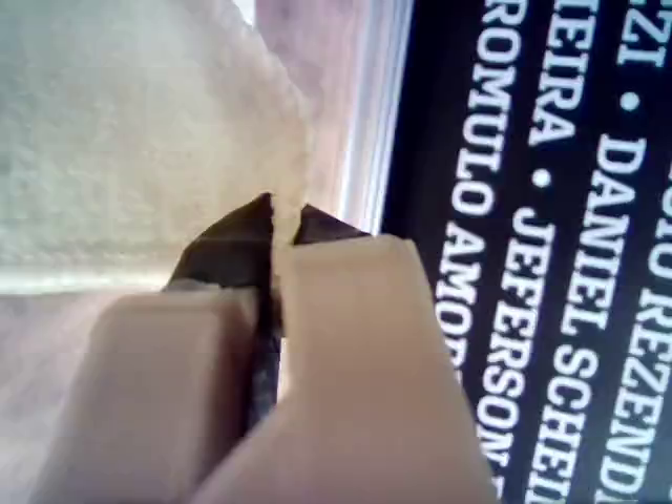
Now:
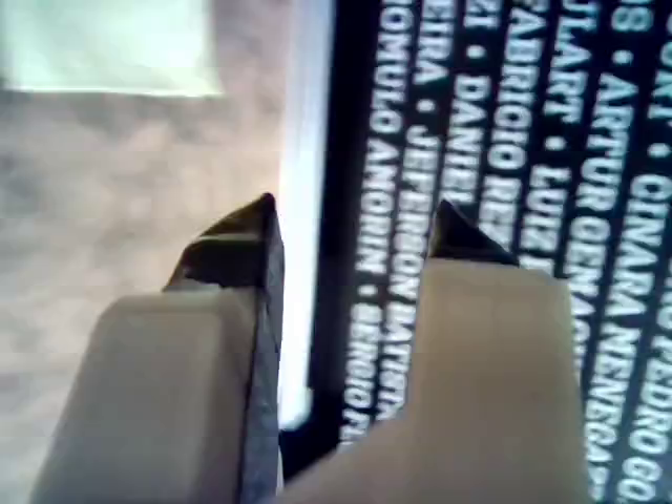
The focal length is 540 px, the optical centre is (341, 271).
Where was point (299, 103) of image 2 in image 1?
[353, 168]
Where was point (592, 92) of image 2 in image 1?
out of view
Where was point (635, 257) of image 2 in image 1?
out of view
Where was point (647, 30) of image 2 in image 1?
out of view
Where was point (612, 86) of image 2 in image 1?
out of view
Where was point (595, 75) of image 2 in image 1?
out of view
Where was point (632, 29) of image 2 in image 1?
out of view
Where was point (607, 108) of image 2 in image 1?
out of view
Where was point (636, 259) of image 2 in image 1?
out of view
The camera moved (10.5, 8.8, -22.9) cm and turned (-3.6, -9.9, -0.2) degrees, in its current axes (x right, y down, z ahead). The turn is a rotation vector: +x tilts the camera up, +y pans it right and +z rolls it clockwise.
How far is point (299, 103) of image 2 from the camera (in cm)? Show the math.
Match in image 1: (353, 168)
Lens distortion: small
Without the rotation = (353, 168) rotated by (3.6, 9.9, 0.2) degrees = (449, 130)
Parallax in x = 449 - 299 = 150 px
Pixels from centre = 449 - 341 = 108 px
Depth = (focal length * move right - pixels from centre * move ahead) / parallax = (540 * 10.5 - 108 * (-22.9)) / 150 = (5670 - (-2473.2)) / 150 = 8143.2 / 150 = 54.3 cm
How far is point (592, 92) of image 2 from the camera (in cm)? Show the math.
Match in image 1: out of view, so can't triangulate
Estimated depth ~ 48.2 cm
